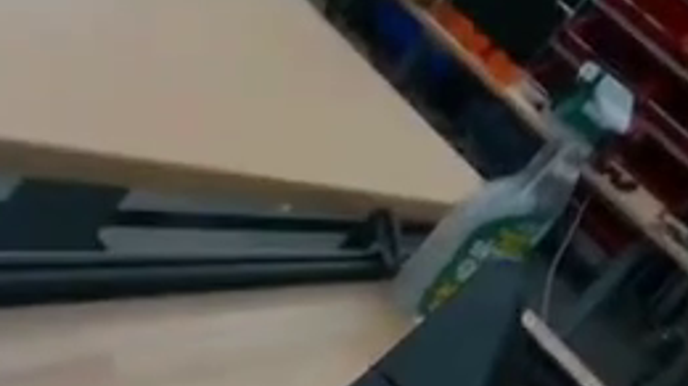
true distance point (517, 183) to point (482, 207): 3.9 cm
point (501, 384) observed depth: 8.0 cm
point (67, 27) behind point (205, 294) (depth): 11.6 cm
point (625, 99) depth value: 72.0 cm
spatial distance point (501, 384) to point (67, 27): 70.6 cm
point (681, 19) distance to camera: 423.3 cm
